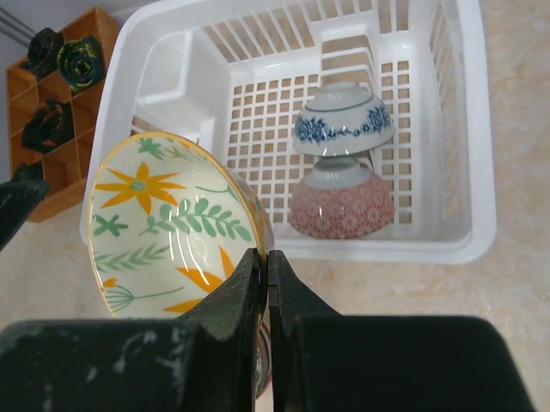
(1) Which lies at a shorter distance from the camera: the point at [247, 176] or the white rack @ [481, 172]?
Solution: the white rack @ [481, 172]
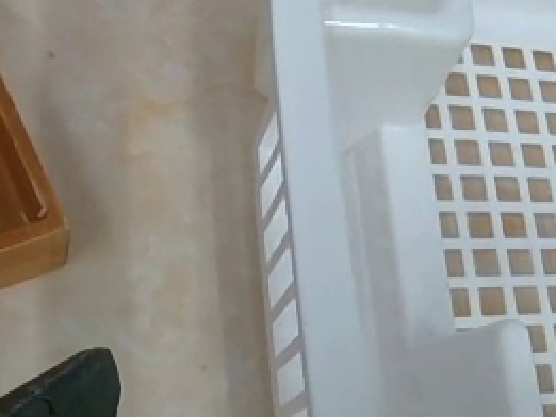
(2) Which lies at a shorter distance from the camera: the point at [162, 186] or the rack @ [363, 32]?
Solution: the rack @ [363, 32]
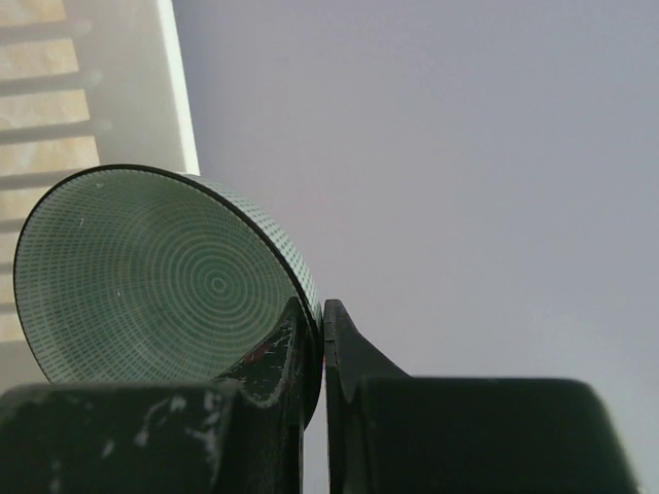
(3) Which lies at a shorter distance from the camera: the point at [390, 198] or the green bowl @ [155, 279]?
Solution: the green bowl @ [155, 279]
